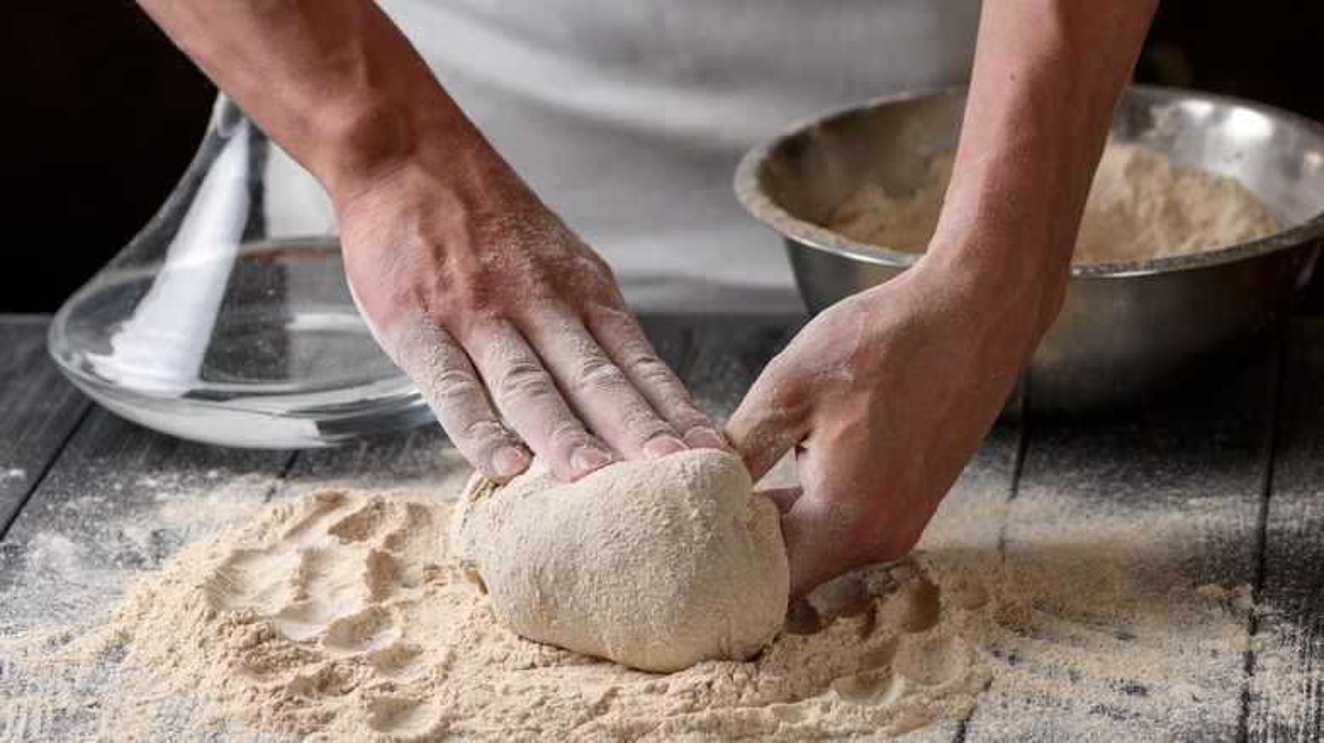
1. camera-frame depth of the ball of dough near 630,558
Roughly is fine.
About 94 centimeters.
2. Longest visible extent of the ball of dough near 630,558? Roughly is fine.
About 12 centimeters.
